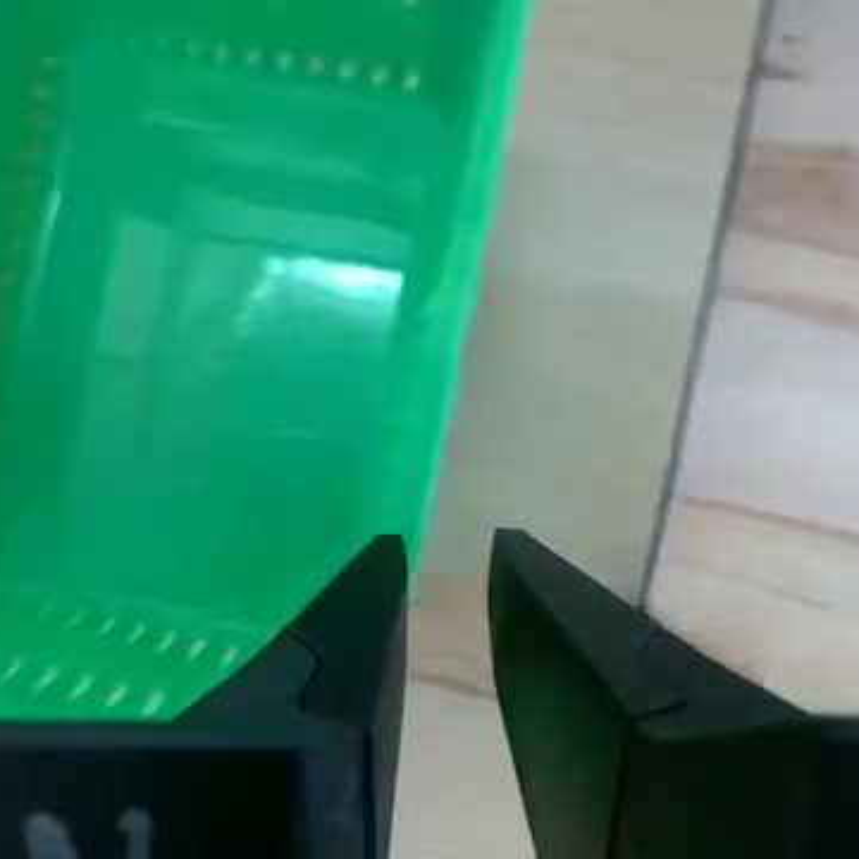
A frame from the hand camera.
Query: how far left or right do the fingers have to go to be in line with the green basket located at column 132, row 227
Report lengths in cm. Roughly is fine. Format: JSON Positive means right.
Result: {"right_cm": -8}
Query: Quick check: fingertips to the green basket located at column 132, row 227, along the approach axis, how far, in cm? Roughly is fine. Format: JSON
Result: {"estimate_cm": 13}
